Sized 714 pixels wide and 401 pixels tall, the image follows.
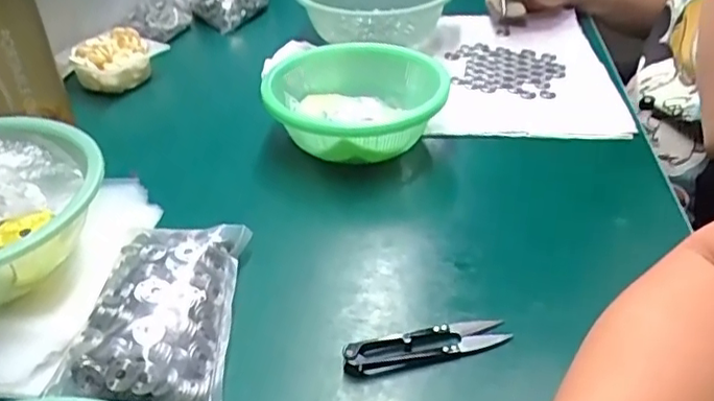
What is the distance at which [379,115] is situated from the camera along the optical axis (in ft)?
1.941

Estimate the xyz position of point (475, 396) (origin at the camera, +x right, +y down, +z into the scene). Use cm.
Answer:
(6.8, 11.2, 36.1)

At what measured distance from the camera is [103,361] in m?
0.354

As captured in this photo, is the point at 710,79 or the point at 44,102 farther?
the point at 44,102

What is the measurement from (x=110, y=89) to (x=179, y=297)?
1.208ft

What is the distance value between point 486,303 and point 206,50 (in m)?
0.577

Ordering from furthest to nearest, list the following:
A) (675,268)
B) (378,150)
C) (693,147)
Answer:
(693,147), (378,150), (675,268)

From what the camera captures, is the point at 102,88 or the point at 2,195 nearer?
the point at 2,195

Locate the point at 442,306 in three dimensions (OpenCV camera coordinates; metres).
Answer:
(0.056, 0.070, 0.419)

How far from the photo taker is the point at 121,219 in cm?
48.2

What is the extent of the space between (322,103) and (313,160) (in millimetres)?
72

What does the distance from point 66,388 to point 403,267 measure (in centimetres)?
22.6

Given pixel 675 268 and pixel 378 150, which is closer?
pixel 675 268

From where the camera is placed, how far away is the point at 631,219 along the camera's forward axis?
1.598 ft

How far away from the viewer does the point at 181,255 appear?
0.411 metres

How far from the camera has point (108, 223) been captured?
0.476 meters

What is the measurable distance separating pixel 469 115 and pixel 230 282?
395mm

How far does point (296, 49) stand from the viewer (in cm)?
75.6

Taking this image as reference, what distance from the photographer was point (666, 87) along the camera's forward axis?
0.696 m

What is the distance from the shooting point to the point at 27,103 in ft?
1.805

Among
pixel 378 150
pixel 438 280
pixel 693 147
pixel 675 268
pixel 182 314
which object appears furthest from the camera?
pixel 693 147

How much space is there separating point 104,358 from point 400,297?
18.7 cm

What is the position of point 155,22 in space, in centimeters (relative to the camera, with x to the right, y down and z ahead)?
(-25.8, -22.7, 80.6)
